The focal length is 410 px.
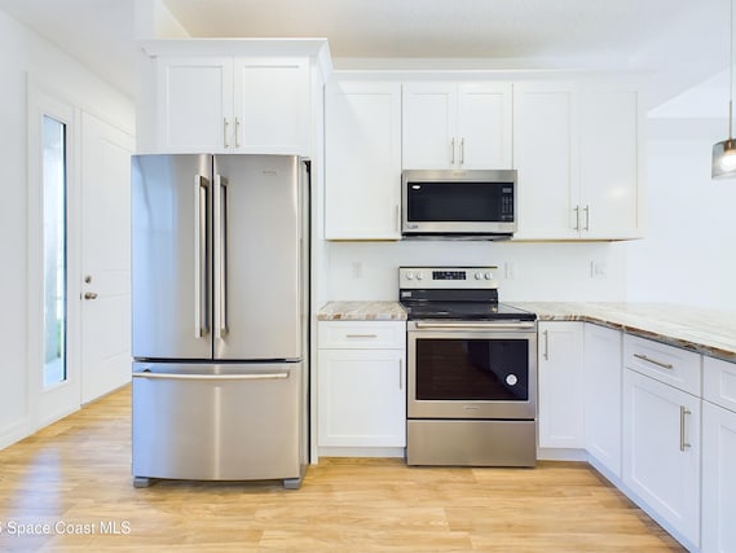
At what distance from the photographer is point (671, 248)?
14.2 feet

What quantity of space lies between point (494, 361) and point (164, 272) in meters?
1.85

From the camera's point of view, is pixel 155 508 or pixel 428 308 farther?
pixel 428 308

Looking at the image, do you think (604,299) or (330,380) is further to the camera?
(604,299)

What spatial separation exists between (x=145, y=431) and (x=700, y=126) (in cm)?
532

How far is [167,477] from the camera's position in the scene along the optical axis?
2.10 m

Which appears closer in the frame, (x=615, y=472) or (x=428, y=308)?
(x=615, y=472)

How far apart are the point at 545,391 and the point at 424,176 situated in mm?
1485

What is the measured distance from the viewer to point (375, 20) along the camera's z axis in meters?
2.57

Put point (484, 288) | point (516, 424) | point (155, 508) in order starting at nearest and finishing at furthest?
point (155, 508)
point (516, 424)
point (484, 288)

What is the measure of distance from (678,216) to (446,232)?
3304 mm

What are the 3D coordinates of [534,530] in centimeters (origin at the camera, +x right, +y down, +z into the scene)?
(74, 112, 181)

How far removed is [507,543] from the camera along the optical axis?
172 cm

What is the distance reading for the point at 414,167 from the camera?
270 centimetres

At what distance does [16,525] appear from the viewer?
183cm

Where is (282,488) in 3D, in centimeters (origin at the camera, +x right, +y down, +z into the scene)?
(-45, 111, 214)

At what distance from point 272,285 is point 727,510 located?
1.99 meters

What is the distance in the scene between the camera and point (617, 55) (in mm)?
2980

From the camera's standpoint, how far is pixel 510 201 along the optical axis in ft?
8.54

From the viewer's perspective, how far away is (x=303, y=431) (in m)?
2.18

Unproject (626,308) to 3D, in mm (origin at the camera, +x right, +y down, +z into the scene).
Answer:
(1645, 206, 2595)

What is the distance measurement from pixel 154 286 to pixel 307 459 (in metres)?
1.25

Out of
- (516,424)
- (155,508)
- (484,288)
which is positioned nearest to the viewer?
(155,508)
